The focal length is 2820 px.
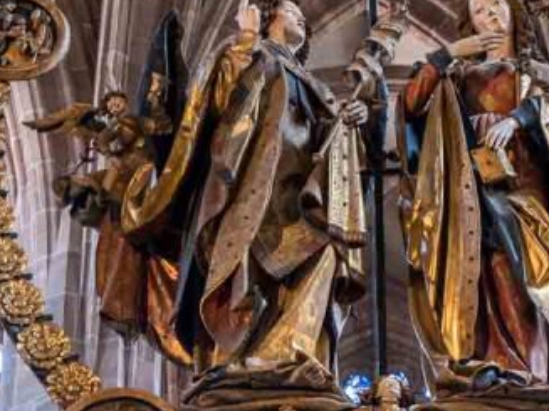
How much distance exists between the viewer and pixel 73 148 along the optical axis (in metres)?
16.8

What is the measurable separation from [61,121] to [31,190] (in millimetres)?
7317

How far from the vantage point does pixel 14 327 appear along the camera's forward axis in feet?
29.8

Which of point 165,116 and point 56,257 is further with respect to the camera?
point 56,257

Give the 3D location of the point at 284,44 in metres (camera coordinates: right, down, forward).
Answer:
(0.04, -0.57, 10.02)

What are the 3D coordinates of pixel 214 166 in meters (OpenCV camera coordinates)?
(-0.20, -0.13, 9.45)

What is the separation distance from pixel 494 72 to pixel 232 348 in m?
1.53

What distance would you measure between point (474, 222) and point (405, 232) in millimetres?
246

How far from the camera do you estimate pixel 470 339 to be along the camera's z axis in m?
9.23

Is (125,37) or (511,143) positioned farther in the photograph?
(125,37)

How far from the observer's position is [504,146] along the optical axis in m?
9.62

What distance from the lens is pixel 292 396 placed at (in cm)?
897

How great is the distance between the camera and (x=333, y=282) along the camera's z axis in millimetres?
9376

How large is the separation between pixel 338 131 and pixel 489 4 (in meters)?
0.91

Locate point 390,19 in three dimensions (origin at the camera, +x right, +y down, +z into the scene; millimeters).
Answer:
(406, -653, 9871)

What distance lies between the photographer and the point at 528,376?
358 inches

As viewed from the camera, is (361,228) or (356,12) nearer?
(361,228)

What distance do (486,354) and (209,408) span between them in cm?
98

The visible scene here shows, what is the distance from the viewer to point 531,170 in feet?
31.8

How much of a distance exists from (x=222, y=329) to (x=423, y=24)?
9.31 metres

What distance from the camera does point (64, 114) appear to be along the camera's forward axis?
9502 millimetres
